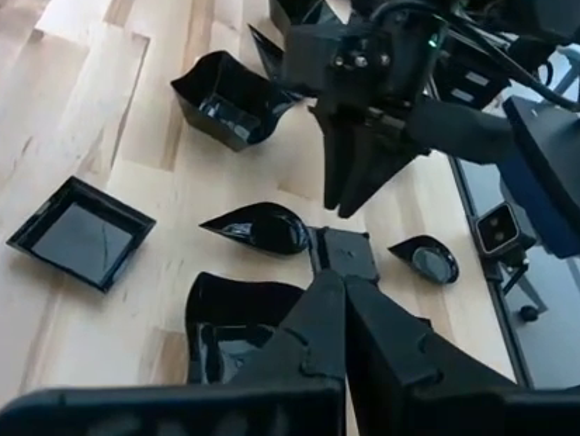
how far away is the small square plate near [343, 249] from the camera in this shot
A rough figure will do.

roughly 38 cm

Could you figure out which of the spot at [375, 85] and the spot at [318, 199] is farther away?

the spot at [318, 199]

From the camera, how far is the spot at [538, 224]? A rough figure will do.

roughly 132 cm

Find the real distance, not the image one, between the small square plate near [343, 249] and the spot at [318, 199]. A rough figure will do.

roughly 6 cm

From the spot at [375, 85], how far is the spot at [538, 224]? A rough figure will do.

roughly 125 cm

